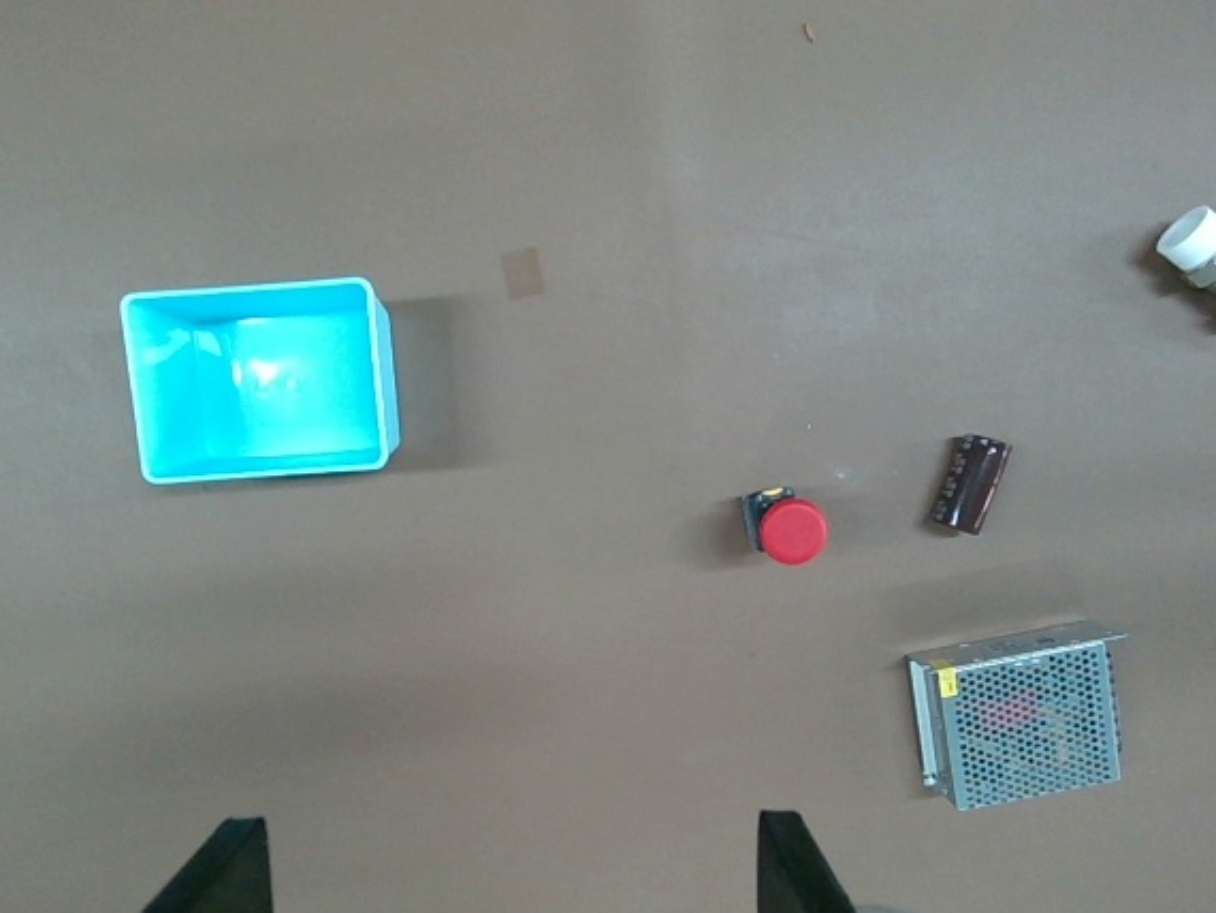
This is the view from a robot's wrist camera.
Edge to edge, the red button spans 4 cm.
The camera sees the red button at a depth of 48 cm.
